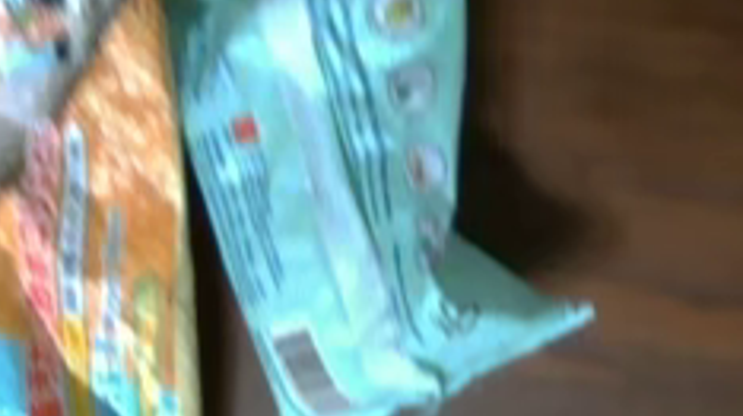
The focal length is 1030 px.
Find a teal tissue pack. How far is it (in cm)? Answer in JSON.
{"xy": [322, 33], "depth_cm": 22.3}
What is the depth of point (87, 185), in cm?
23.2
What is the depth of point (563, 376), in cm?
26.0
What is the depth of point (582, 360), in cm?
25.9
